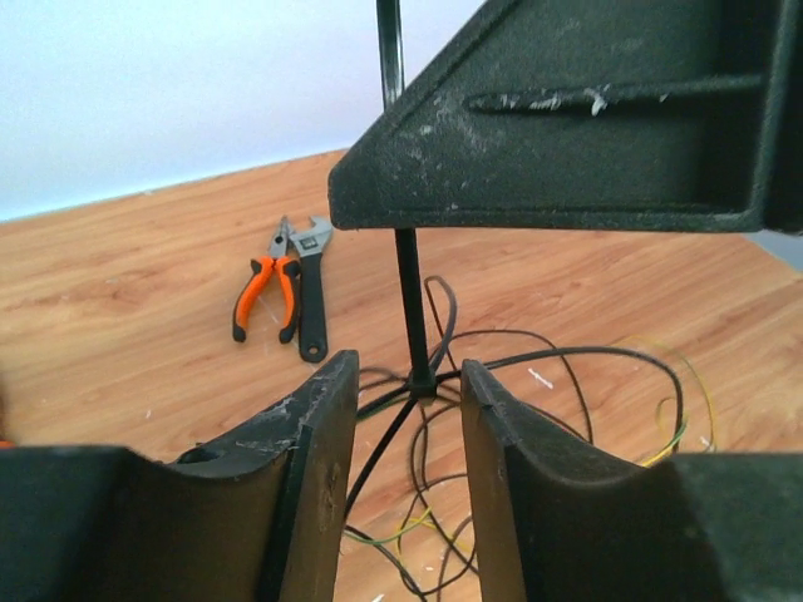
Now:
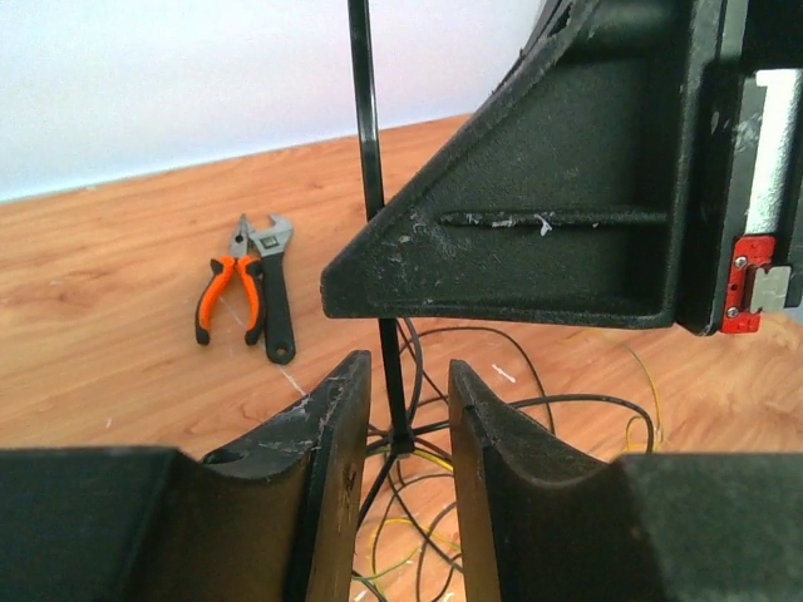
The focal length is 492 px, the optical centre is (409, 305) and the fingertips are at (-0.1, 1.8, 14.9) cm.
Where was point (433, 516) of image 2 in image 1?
[457, 521]
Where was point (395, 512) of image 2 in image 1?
[419, 512]
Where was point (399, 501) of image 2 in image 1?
[423, 502]
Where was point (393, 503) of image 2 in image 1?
[416, 504]
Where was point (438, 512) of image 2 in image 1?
[462, 518]
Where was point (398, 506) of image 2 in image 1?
[421, 506]
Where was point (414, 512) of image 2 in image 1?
[438, 516]
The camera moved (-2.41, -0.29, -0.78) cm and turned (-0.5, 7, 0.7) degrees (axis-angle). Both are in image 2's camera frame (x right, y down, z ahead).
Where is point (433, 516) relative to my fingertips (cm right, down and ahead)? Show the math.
In image 1: (457, 521)
Lens distortion: small
With the camera's turn undone = (457, 521) rotated by (0.5, -7, -0.7) degrees = (399, 515)
Shift in x = 399 - 433 = -34 px
Pixels from centre = 399 - 409 = -10 px
Depth = (focal length * move right - pixels from centre * move ahead) / shift = (492 * (-2.41) - (-10) * (-0.78)) / (-34) = (-1185.72 - 7.8) / (-34) = -1193.52 / (-34) = 35.1 cm
Right of the camera = (x - centre x) * depth / focal length = (433 - 409) * 35.1 / 492 = 1.7 cm
Down from the camera = (y - centre y) * depth / focal length = (516 - 305) * 35.1 / 492 = 15.1 cm
From the fingertips = (right, down, depth) - fingertips = (1.7, 15.1, 35.1) - (-0.1, 1.8, 14.9) = (1.8, 13.3, 20.2) cm
Would the fingertips close on that exact spot? no
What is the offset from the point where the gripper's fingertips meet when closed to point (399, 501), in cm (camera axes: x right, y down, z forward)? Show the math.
In image 1: (423, 502)
Lens distortion: small
With the camera's turn undone = (423, 502) rotated by (0.5, -7, -0.7) degrees = (365, 498)
Shift in x = 365 - 399 = -34 px
Pixels from centre = 365 - 409 = -44 px
Depth = (focal length * move right - pixels from centre * move ahead) / shift = (492 * (-2.41) - (-44) * (-0.78)) / (-34) = (-1185.72 - 34.32) / (-34) = -1220.04 / (-34) = 35.9 cm
Right of the camera = (x - centre x) * depth / focal length = (399 - 409) * 35.9 / 492 = -0.7 cm
Down from the camera = (y - centre y) * depth / focal length = (501 - 305) * 35.9 / 492 = 14.3 cm
From the fingertips = (right, down, depth) - fingertips = (-0.7, 14.3, 35.9) - (-0.1, 1.8, 14.9) = (-0.6, 12.5, 21.0) cm
Would the fingertips close on that exact spot? no
